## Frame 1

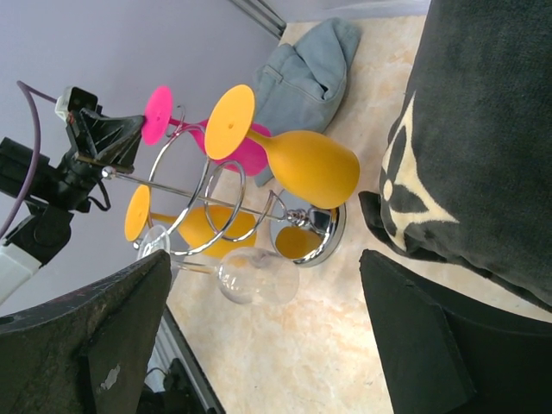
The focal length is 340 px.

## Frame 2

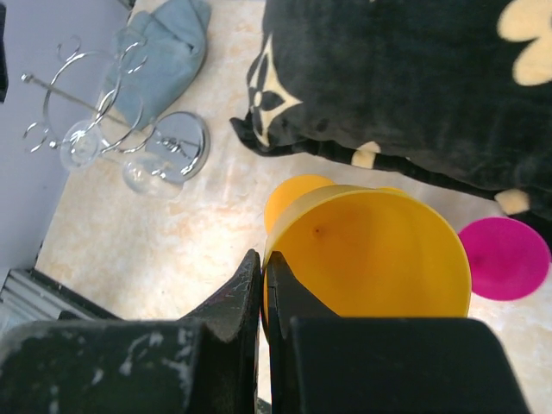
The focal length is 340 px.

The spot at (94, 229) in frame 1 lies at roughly 72.9 centimetres from the camera.
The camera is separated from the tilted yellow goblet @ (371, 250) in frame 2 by 19.0 centimetres.
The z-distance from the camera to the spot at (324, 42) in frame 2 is 40.7 centimetres.
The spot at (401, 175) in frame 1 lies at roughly 28.7 centimetres from the camera.
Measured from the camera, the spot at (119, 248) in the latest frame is 70.1 centimetres away.
